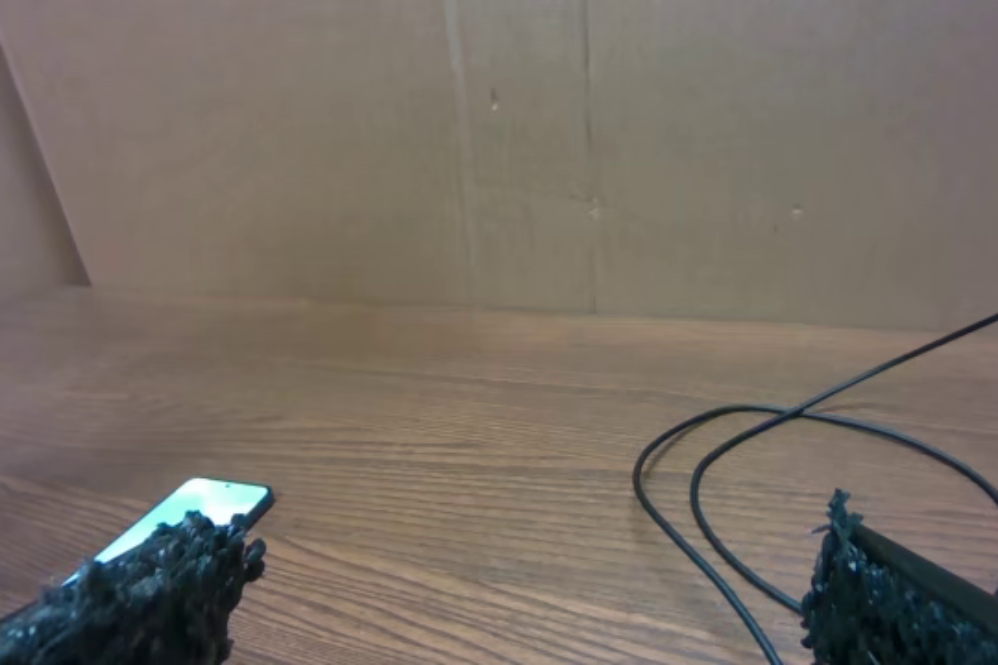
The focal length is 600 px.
Query: Are the gripper fingertips closer than 16 centimetres to the phone at (224, 499)? Reply YES or NO.
Result: NO.
